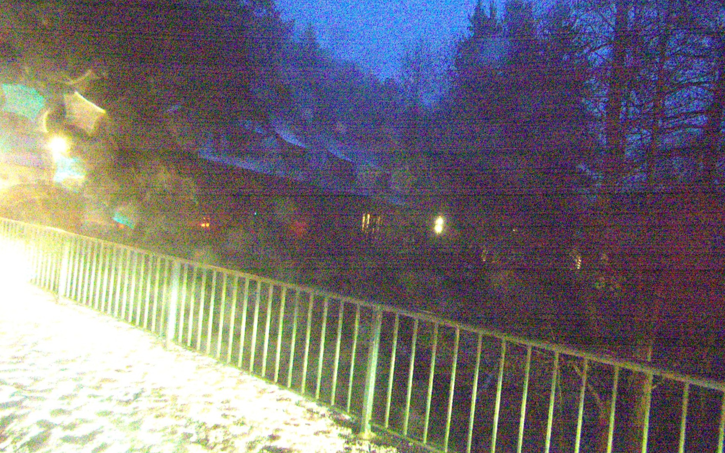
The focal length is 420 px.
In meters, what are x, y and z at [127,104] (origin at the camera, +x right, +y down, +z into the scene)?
(-6.93, -3.45, 12.33)

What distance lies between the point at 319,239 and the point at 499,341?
574cm

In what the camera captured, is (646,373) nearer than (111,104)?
Yes

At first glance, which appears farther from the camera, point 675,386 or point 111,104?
point 675,386

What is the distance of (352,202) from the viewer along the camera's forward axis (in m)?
16.0

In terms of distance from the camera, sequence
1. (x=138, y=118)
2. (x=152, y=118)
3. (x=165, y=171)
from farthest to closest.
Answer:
(x=152, y=118) > (x=138, y=118) > (x=165, y=171)

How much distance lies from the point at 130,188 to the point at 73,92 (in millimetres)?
4755

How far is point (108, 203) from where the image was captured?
36.8 feet

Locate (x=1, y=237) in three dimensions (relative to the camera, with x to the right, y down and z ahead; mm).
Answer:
(-5907, 176, 6733)

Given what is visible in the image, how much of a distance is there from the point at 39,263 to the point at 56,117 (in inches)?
530

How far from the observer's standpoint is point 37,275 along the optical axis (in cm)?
593

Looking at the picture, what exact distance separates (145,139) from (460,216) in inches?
655

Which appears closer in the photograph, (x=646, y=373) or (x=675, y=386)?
(x=646, y=373)

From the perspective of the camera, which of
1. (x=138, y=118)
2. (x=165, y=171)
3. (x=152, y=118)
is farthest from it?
(x=152, y=118)

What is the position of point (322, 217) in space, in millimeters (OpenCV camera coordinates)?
(-1233, -253, 12881)

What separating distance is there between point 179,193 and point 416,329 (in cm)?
1415

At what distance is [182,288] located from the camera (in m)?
11.3

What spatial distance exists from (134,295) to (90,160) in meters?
4.38

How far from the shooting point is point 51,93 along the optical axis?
10.6m

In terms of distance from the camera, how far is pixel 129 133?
1088cm

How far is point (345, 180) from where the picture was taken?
16.4 metres

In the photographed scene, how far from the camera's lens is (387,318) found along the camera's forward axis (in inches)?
761

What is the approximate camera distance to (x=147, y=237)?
40.3 ft
